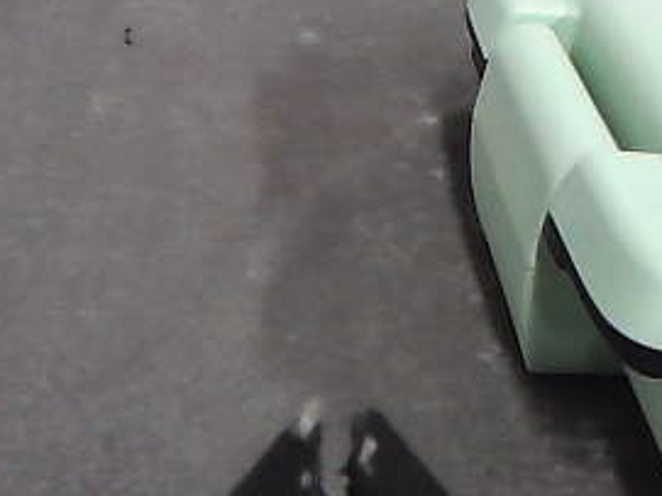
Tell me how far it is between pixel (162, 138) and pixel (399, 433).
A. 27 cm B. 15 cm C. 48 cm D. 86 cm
B
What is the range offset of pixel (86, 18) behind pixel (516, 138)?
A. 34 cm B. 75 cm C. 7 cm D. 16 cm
D
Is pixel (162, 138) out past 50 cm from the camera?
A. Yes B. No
B
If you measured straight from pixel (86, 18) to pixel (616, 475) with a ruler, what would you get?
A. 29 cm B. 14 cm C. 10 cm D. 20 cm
A
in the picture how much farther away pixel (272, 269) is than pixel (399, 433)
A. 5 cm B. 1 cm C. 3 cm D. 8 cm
A
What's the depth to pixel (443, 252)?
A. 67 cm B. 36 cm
B
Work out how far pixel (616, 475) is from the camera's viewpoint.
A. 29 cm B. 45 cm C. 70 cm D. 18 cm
A
